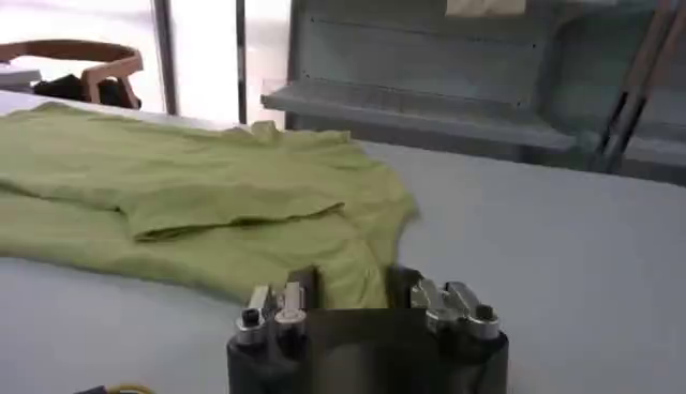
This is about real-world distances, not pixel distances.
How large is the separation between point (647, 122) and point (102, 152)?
1.58 meters

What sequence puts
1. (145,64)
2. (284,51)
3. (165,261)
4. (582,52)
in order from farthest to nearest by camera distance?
(145,64)
(284,51)
(582,52)
(165,261)

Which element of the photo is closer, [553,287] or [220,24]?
[553,287]

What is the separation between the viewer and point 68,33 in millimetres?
1726

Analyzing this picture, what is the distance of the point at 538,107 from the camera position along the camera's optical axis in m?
1.27

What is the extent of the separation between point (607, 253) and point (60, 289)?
398mm

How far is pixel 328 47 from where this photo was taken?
51.78 inches

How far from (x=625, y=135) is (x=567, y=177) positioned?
1.926 feet

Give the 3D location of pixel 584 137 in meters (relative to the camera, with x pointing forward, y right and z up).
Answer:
(0.969, 0.655, 0.183)

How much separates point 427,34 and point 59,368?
1.34 metres

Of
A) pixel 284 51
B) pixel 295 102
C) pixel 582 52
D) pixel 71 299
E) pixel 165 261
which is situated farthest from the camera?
pixel 284 51

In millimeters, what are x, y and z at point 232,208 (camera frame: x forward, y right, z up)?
(294, -95, -4)

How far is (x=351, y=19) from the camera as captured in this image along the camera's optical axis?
4.146 ft

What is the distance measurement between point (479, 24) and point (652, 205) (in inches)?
40.18

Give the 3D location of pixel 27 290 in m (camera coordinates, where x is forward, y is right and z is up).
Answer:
(0.198, -0.180, -0.049)

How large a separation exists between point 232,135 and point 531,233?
36.7 cm

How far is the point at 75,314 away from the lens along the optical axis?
0.613 feet

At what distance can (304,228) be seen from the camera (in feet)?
0.95

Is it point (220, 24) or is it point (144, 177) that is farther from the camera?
point (220, 24)

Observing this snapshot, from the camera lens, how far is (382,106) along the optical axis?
3.512 ft

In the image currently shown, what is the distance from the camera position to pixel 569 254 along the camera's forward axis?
0.29 m

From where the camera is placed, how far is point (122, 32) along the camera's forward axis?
1.68 meters
